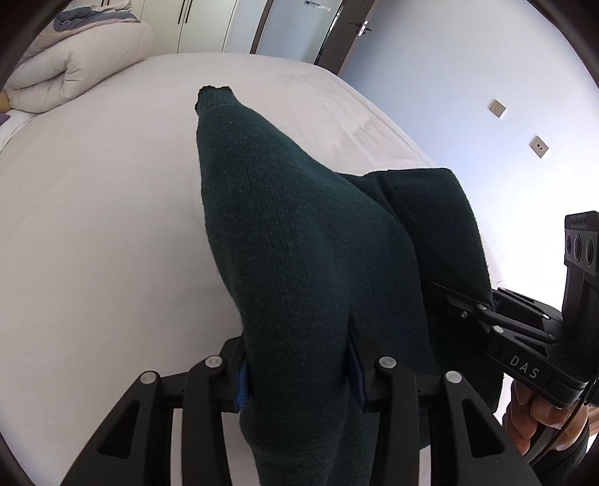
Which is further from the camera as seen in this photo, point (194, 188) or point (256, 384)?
point (194, 188)

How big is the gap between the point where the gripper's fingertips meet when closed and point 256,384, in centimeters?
6.0

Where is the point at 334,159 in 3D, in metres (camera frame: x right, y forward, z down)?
(0.061, 0.393, -0.184)

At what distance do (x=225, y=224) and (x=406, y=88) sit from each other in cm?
186.6

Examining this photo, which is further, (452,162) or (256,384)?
(452,162)

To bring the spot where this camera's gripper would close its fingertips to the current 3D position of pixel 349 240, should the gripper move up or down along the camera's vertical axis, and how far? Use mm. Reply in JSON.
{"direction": "up", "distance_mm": 45}

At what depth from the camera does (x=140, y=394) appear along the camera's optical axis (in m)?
0.050

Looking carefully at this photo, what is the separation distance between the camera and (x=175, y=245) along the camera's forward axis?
0.721ft

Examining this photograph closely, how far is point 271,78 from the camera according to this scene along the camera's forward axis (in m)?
0.594

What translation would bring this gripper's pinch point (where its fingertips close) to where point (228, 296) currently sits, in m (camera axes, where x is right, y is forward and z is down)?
(-0.070, 0.082, 0.000)

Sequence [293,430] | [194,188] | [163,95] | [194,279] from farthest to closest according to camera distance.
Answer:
[163,95] > [194,188] > [194,279] > [293,430]

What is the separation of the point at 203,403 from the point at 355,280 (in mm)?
88

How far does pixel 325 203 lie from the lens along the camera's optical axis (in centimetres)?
11.7

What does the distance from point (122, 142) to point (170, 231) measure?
0.241m

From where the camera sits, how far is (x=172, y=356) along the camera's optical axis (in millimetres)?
164

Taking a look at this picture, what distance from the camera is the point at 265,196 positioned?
0.076 m

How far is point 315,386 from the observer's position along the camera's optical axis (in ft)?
0.237

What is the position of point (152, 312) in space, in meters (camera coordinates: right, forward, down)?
(-0.138, 0.177, 0.049)

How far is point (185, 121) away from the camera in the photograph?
34.0 cm

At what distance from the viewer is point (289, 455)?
0.070 metres

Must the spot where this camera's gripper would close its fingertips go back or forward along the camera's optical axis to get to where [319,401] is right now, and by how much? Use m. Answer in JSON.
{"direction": "back", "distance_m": 0.058}

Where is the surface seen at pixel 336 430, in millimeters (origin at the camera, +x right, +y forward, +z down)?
(15, 76, 72)

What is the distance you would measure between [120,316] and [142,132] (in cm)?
33.4

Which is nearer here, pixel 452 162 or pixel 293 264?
pixel 293 264

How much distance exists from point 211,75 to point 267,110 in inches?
13.11

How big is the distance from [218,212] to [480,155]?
1485 mm

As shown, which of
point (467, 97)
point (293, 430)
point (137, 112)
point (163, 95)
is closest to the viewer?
point (293, 430)
